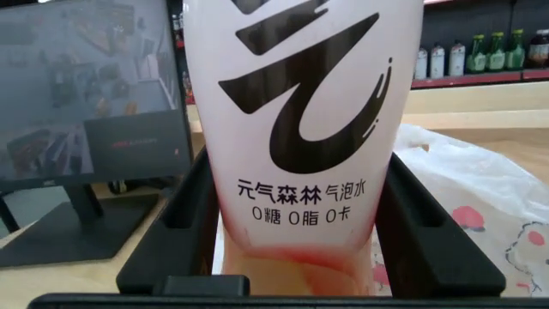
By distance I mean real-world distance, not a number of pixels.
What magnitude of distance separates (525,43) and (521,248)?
1695mm

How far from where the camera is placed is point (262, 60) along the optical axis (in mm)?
61

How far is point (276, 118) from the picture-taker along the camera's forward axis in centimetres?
6.7

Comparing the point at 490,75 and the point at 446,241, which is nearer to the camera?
the point at 446,241

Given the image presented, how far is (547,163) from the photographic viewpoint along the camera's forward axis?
378 mm

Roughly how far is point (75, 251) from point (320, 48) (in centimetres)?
55.4

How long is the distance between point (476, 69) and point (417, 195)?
1813 millimetres

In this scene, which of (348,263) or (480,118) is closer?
(348,263)

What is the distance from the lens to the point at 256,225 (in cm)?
8.5

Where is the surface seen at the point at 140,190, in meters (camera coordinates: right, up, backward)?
(-0.297, -0.080, -0.624)

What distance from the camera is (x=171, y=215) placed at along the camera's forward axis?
0.273 ft

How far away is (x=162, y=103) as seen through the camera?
0.432m

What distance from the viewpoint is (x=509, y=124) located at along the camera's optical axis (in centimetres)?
29.7

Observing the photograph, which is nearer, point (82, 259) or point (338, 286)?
point (338, 286)

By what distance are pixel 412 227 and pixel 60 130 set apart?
542 mm

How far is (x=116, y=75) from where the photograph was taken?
43.2cm

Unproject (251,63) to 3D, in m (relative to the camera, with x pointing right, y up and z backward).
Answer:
(-0.005, 0.020, -0.062)

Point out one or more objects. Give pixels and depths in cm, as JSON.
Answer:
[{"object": "bottle", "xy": [300, 128], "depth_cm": 6.8}, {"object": "bag", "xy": [481, 197], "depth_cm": 24.0}]
